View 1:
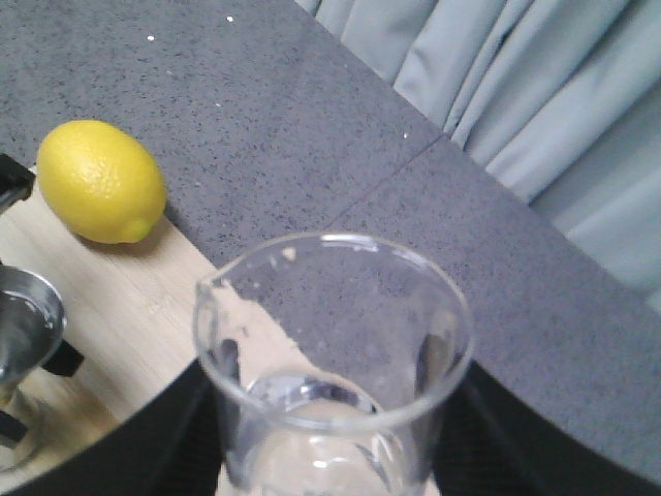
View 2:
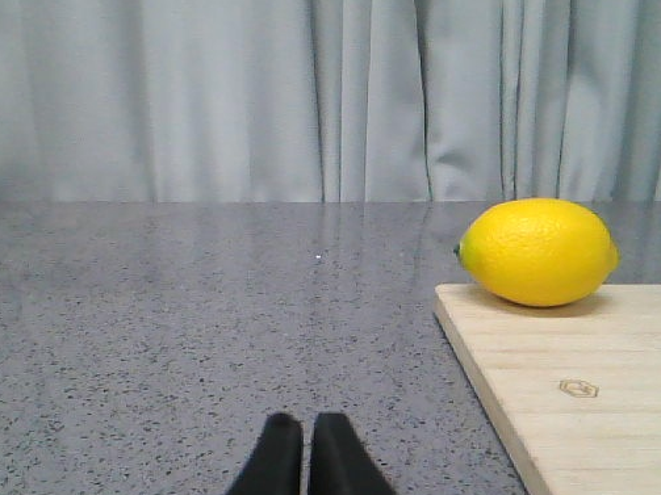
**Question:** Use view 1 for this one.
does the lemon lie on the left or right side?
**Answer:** left

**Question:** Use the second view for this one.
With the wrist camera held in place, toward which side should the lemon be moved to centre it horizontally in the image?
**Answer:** left

